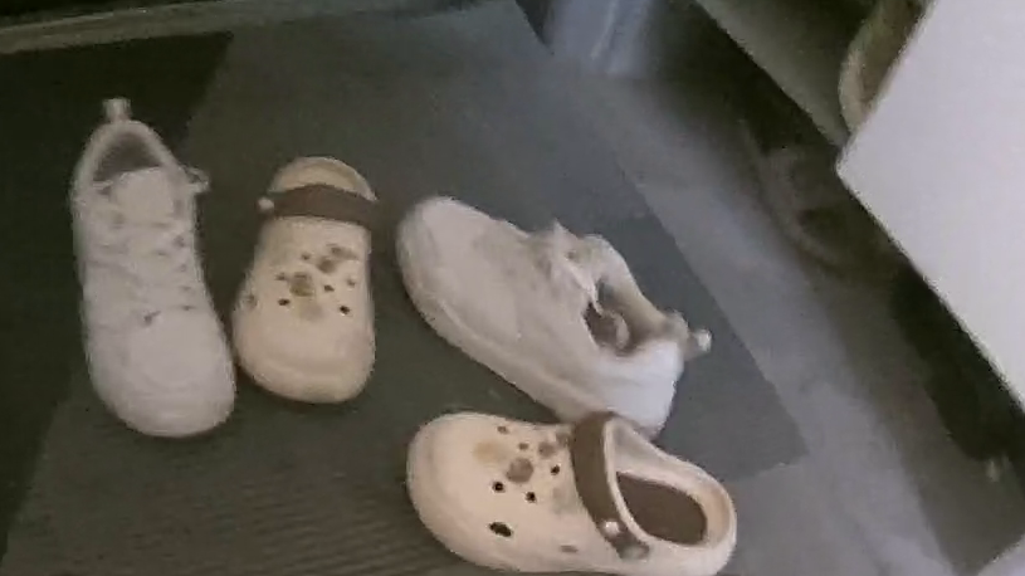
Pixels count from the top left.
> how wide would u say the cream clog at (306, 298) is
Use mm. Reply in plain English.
To fit around the cream clog at (306, 298), the fingers should spread 101mm.
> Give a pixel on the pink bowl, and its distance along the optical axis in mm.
I can't see the pink bowl here.
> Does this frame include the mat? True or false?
true
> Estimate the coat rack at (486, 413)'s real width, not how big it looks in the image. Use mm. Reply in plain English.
I can't spot any coat rack.
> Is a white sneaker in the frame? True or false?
true
